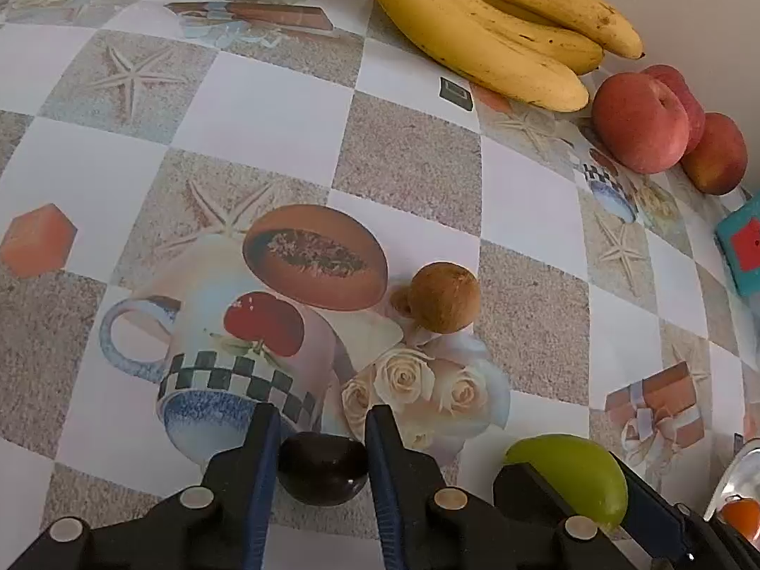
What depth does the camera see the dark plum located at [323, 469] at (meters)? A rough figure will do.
0.11 m.
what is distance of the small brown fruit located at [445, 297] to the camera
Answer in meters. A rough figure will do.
Estimated at 0.14 m.
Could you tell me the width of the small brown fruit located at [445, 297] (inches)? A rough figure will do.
Somewhere near 1 in.
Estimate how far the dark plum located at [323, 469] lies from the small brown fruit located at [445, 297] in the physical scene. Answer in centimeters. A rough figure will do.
approx 7 cm
